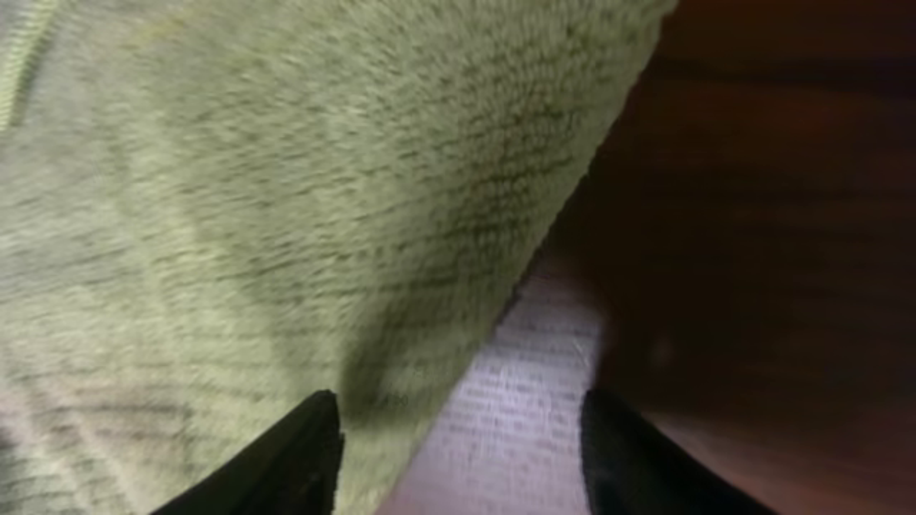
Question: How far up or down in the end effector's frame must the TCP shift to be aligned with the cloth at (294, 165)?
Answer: 0.045 metres up.

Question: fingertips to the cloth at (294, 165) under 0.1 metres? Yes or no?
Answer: Yes.

